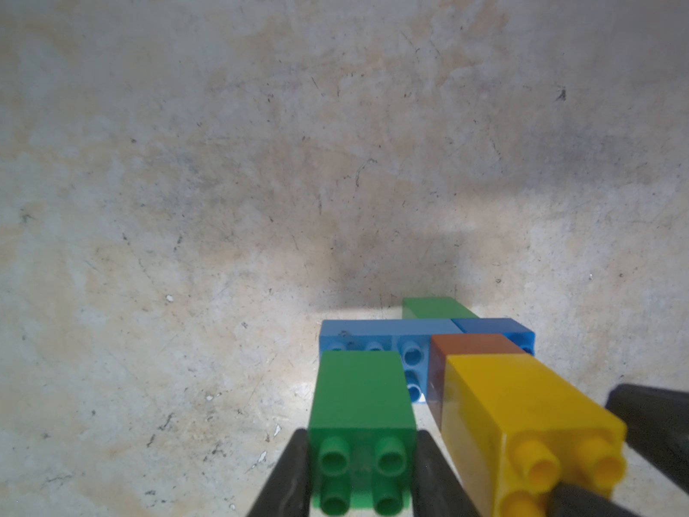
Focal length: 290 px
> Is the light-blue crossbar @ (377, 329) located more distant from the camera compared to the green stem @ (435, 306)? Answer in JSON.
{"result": false}
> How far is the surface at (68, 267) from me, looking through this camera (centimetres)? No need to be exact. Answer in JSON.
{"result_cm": 17}
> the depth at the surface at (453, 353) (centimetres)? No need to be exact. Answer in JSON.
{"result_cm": 10}
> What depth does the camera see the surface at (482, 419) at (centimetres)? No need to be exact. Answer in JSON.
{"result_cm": 8}
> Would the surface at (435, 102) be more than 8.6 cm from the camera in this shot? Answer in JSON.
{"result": true}
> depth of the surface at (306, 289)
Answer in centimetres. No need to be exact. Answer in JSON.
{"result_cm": 17}
